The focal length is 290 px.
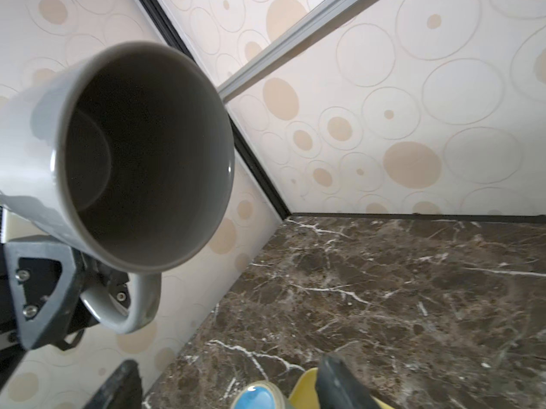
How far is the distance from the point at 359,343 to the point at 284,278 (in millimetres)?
254

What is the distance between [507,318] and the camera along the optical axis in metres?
0.43

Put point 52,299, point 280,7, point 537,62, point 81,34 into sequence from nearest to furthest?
point 52,299, point 537,62, point 280,7, point 81,34

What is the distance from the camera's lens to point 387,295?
543 millimetres

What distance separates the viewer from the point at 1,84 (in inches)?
21.21

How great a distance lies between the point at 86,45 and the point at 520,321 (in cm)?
94.1

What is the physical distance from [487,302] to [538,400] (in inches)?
4.79

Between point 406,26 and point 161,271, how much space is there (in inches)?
20.63

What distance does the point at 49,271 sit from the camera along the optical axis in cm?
16.7

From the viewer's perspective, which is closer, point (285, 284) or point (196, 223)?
point (196, 223)

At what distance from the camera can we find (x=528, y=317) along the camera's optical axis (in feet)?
1.37

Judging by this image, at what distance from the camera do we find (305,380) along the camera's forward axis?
0.48 metres

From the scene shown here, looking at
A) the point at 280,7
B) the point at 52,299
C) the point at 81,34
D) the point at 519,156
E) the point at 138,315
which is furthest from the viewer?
the point at 81,34

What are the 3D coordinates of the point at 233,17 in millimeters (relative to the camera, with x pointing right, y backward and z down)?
(-92, -642, -390)

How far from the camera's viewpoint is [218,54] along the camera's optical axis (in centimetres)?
73.6

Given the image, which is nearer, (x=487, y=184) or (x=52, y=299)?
(x=52, y=299)

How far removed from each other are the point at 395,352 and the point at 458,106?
1.223ft

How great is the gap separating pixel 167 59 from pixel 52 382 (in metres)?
0.79

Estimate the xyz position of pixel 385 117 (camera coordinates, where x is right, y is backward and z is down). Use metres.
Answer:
(0.209, -0.598, -0.157)

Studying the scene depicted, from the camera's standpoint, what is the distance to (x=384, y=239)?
2.137 ft

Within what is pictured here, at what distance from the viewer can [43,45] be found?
58.9cm

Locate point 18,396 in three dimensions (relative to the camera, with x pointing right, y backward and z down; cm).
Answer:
(-54.5, -54.2, 38.7)

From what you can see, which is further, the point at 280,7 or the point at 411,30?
the point at 280,7
